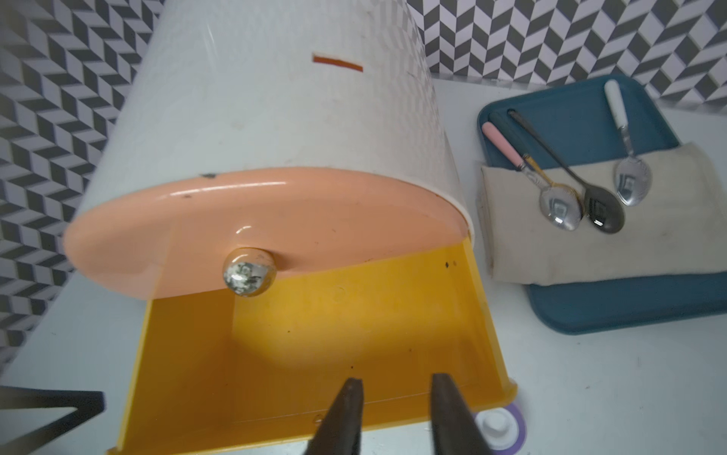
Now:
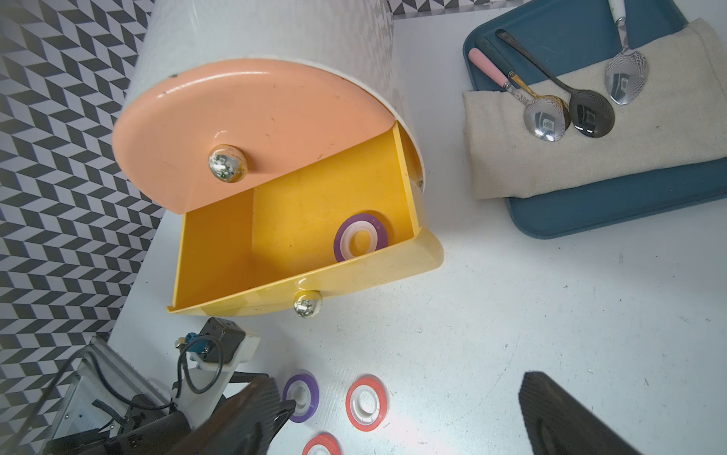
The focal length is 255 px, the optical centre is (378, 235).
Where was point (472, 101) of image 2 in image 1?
[491, 178]
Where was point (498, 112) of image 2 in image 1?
[516, 192]
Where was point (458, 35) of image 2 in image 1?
[471, 106]
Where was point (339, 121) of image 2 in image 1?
[414, 234]
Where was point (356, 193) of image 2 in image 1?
[381, 277]
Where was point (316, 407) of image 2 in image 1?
out of view
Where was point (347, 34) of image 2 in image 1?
[433, 130]
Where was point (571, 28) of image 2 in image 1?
[577, 121]
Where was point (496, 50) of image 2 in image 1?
[510, 129]
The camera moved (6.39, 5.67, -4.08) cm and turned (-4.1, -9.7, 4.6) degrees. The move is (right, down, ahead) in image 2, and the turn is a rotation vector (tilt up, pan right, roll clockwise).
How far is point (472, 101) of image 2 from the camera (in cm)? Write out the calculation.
In image 1: (491, 178)
Lens distortion: small, but non-square pixels can throw off triangulation
Depth ≈ 31.9 cm
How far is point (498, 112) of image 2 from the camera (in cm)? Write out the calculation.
In image 1: (516, 192)
Lens distortion: small, but non-square pixels can throw off triangulation
Depth ≈ 31.6 cm
